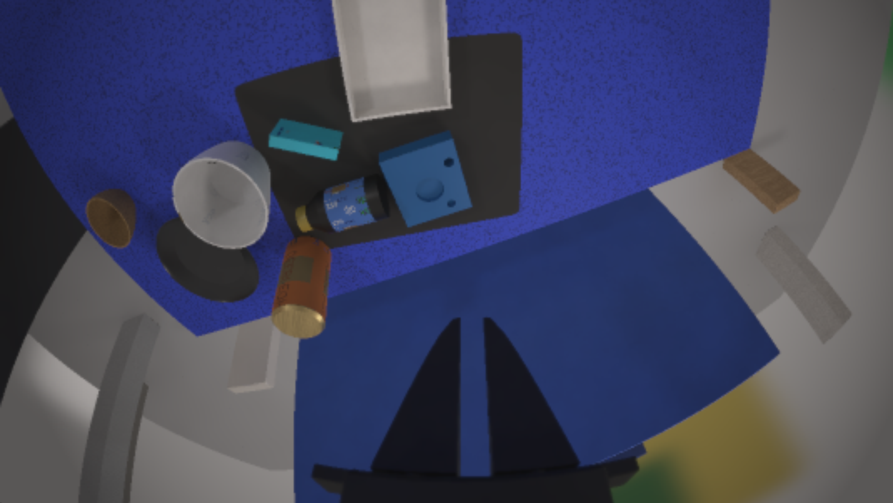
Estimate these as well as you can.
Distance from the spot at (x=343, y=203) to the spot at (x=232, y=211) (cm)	15.6
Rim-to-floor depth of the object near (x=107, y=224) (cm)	4.4
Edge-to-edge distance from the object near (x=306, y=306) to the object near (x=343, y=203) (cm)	3.2
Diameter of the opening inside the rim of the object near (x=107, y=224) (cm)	8.0
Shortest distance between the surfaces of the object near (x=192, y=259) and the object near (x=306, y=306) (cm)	4.3
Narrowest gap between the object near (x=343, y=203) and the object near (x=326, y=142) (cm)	4.1
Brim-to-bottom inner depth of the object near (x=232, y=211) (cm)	6.5
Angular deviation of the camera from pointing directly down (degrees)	45
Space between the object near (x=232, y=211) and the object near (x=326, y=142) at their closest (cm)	2.8
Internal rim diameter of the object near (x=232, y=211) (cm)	11.2
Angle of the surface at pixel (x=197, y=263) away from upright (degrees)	90
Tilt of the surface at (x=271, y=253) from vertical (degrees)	90
